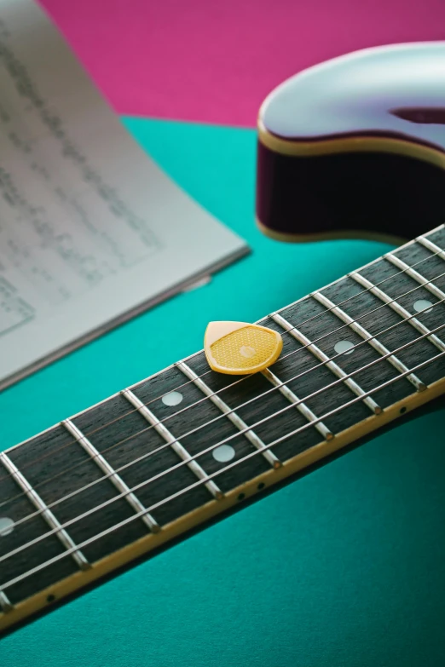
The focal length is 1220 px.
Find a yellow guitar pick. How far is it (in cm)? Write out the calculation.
Position in the image: (240, 347)
Edges: (204, 346), (281, 348)
Span in pixels = sqrt((281 - 204)^2 + (348 - 346)^2) = 77 px
Actual span: about 2.7 cm
Depth = focal length * actual span / span in pixels = 1220 * 2.7 / 77 = 42.8 cm
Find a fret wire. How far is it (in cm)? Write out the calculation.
Position in the image: (172, 442)
Edges: (124, 389), (222, 497)
Span in pixels = sqrt((222 - 124)^2 + (497 - 389)^2) = 146 px
Actual span: about 4.7 cm
Depth = focal length * actual span / span in pixels = 1220 * 4.7 / 146 = 39.3 cm
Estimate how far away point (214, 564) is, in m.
0.464
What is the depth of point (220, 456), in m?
0.392
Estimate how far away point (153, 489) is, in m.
0.384
